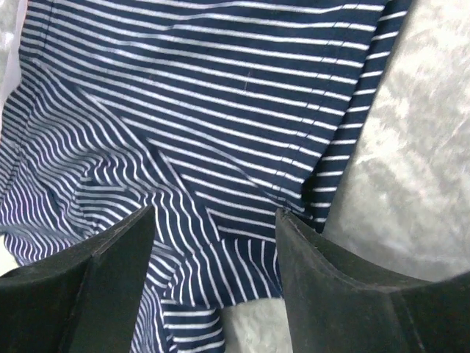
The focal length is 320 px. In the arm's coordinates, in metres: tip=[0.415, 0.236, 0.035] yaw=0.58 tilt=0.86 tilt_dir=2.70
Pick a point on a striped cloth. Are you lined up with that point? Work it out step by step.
Striped cloth: at (186, 108)
Going straight down, the gripper lands at: (231, 206)
Offset right in the picture: about -0.028 m
Offset up in the picture: about 0.050 m
Picture right, in the arm's axes = (cos(yaw), sin(yaw)) = (cos(0.58), sin(0.58)) = (0.836, 0.548)
Picture up, in the arm's axes = (-sin(yaw), cos(yaw)) = (-0.548, 0.836)
Move = offset right * picture right + offset up * picture up = -0.028 * (0.836, 0.548) + 0.050 * (-0.548, 0.836) = (-0.051, 0.026) m
New position = tip + move = (0.415, 0.236) + (-0.051, 0.026) = (0.364, 0.262) m
Distance to move = sqrt((-0.051)^2 + 0.026^2) = 0.057 m
Lined up (within 0.02 m)? 0.057 >= 0.02, so no
